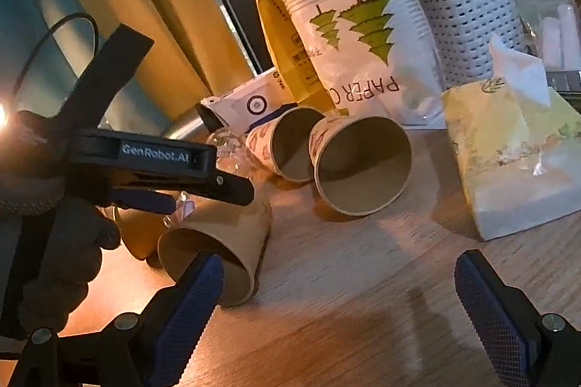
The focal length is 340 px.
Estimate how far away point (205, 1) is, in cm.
45.4
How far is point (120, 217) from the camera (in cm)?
28.8
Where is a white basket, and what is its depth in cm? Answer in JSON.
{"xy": [466, 13], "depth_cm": 27.8}
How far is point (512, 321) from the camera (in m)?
0.072
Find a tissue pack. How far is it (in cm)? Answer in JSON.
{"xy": [533, 164], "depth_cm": 15.4}
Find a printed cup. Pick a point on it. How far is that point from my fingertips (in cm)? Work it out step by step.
Where the fingertips would meet: at (341, 253), depth ~ 12.9 cm
Printed cup: at (364, 156), depth ~ 26.6 cm
Forward = object depth - fingertip depth = 26.6 - 12.9 = 13.7 cm
Right of the fingertips ~ 1.9 cm
Down from the fingertips ~ -4.0 cm
Total distance = sqrt(forward**2 + right**2 + down**2) = sqrt(13.7**2 + 1.9**2 + (-4.0)**2) = 14.4 cm
